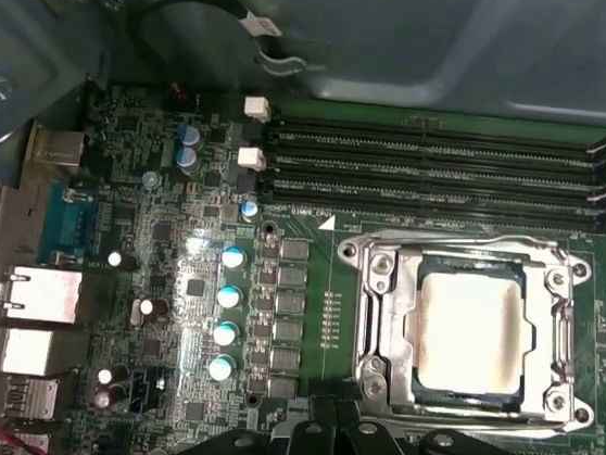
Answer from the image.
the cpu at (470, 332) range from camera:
163 millimeters
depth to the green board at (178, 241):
175 millimeters
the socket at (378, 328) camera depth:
165 millimeters
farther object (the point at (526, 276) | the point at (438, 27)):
The point at (526, 276)
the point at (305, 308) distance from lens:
171 millimeters
